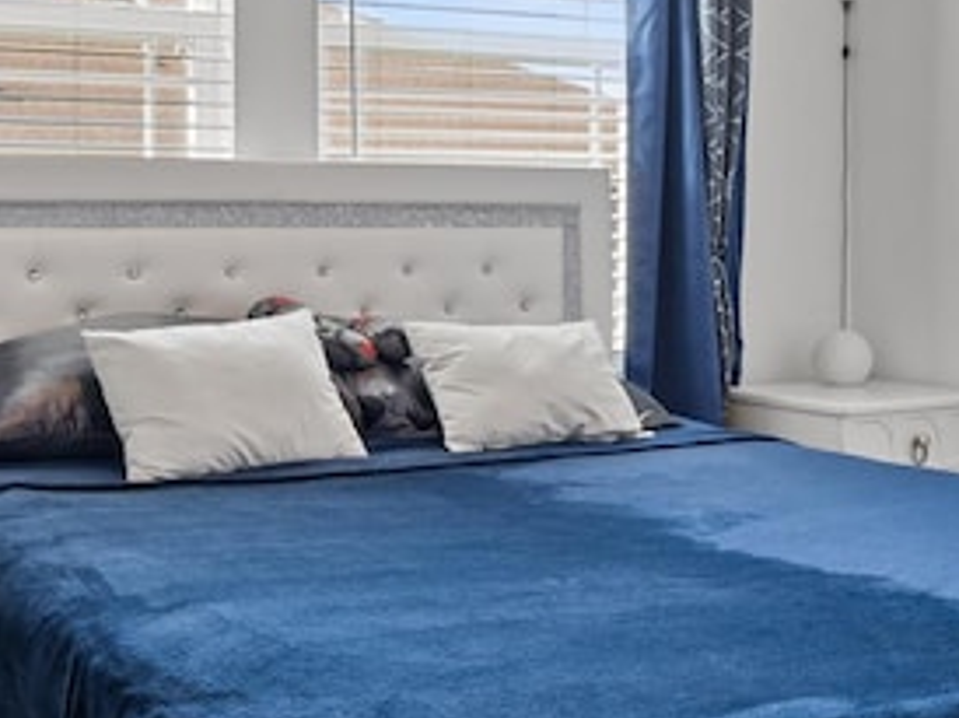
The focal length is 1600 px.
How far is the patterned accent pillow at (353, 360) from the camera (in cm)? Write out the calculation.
Edges: (283, 296), (424, 439)
True size: about 40.4 cm
Size in pixels = sqrt((424 - 283)^2 + (439 - 296)^2) = 201 px
Depth = focal length * true size / size in pixels = 1600 * 40.4 / 201 = 321.6 cm
